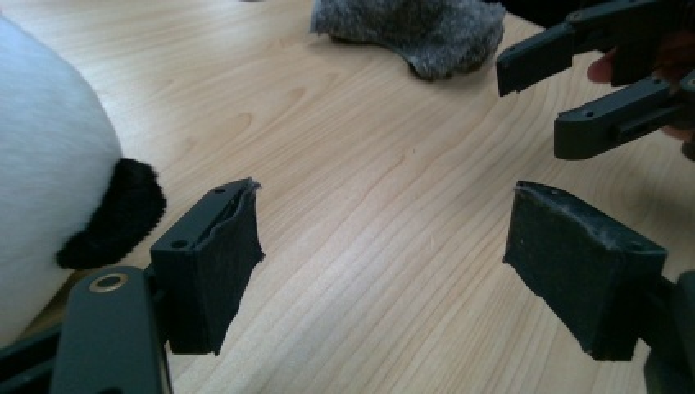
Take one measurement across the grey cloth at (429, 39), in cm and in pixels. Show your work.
True size: about 13.0 cm
Endpoints: (345, 39), (500, 39)
Size in pixels = 500 - 345 = 155 px
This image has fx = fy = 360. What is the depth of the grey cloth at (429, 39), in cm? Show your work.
Depth = focal length * true size / size in pixels = 360 * 13.0 / 155 = 30.2 cm
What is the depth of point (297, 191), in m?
0.197
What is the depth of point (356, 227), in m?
0.188
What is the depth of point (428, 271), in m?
0.176
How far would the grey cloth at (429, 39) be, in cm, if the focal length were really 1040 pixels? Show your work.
Depth = focal length * true size / size in pixels = 1040 * 13.0 / 155 = 87.2 cm
